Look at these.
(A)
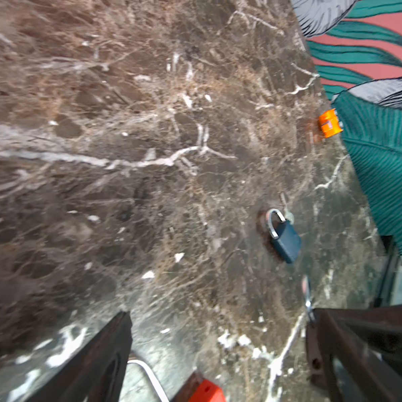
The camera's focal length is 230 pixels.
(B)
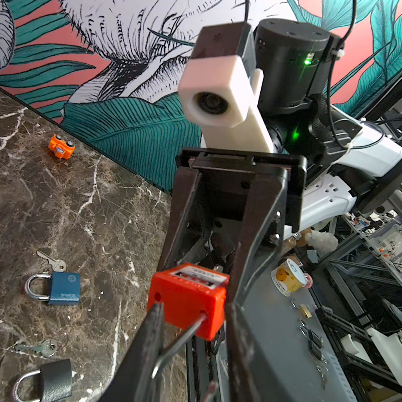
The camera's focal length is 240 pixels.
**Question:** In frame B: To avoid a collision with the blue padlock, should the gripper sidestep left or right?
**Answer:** right

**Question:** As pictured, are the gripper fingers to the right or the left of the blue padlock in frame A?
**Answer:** left

